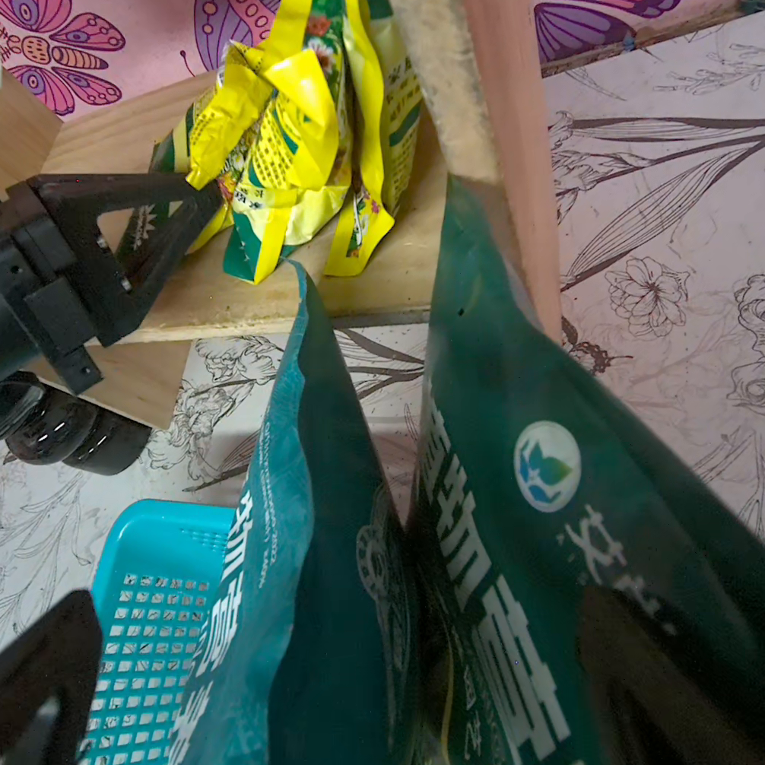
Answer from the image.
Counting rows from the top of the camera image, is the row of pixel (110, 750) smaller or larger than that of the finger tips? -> Larger.
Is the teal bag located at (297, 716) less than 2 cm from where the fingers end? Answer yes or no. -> No.
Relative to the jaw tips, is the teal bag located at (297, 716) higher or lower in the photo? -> Lower.
